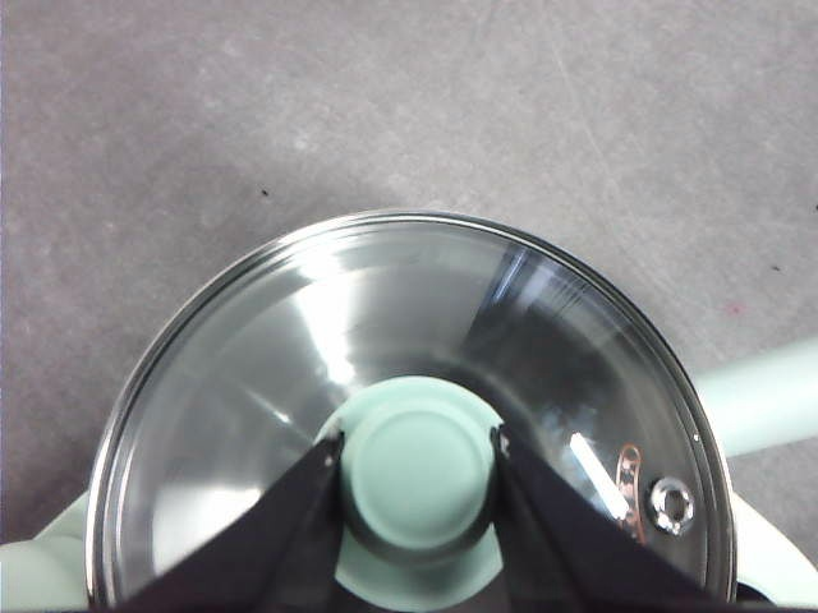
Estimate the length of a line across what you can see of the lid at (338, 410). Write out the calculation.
Real size ≈ 15.2 cm
Edge pixels: (116, 407), (703, 415)
Size in pixels = sqrt((703 - 116)^2 + (415 - 407)^2) = 587 px
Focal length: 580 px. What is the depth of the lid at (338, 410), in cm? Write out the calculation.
Depth = focal length * real size / size in pixels = 580 * 15.2 / 587 = 15.0 cm
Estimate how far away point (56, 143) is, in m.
0.35
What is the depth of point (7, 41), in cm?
37.4
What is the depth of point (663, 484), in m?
0.14
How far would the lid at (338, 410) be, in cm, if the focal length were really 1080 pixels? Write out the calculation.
Depth = focal length * real size / size in pixels = 1080 * 15.2 / 587 = 28.0 cm
